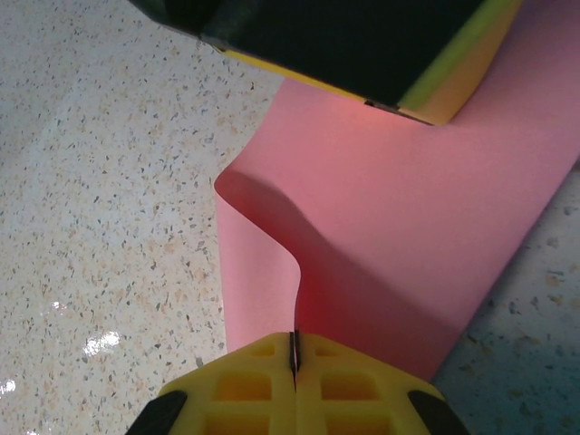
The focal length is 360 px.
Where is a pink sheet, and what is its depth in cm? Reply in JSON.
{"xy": [400, 215], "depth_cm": 10.1}
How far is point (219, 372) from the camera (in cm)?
6.9
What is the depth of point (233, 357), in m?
0.075
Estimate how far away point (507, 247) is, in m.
0.087
